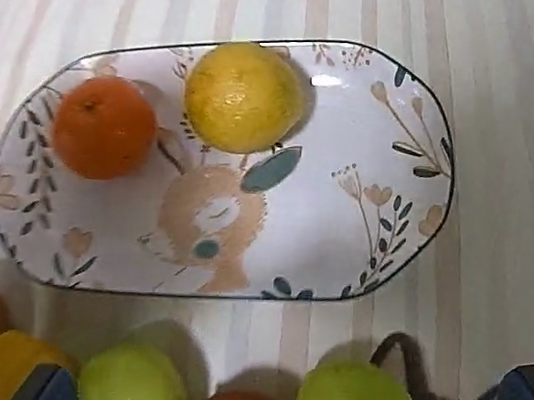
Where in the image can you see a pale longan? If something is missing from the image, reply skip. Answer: skip
Give a pixel on an oval floral plate, and its distance along the optical axis in centimetres. If something is missing from the image, reply skip. Answer: (380, 162), 31.7 centimeters
Can the camera see the yellow lemon right now? (Y/N) Answer: Y.
